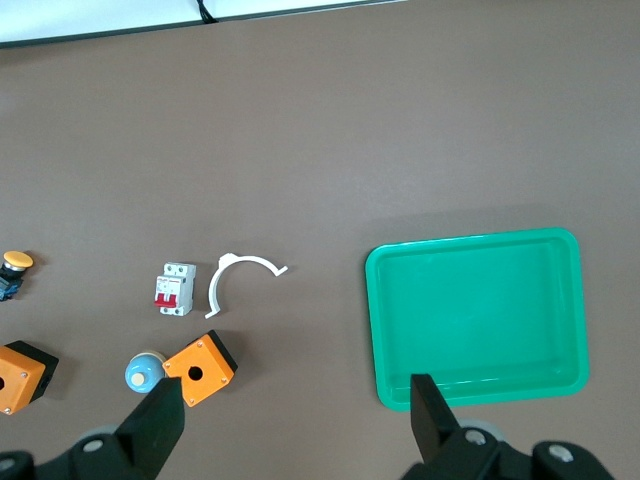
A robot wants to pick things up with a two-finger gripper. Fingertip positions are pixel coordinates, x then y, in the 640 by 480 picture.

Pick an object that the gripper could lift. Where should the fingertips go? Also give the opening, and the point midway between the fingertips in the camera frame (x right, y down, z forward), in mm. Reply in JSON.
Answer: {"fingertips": [[150, 291], [199, 291]], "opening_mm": 77, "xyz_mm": [-225, 76, 589]}

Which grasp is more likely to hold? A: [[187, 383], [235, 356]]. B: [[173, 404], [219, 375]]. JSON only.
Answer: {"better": "A", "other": "finger_hits_object"}

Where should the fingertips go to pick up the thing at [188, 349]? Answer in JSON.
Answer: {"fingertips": [[187, 382], [229, 347]]}

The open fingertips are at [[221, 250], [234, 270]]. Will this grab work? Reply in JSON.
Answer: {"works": true}

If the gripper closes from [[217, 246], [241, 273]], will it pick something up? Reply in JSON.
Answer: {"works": true}

